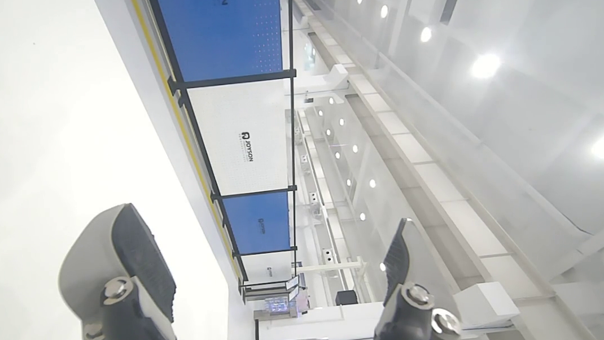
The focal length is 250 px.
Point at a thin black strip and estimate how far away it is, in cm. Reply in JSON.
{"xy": [283, 74], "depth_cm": 189.6}
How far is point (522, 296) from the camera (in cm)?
344.1
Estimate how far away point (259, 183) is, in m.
2.49
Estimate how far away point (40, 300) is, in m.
0.21
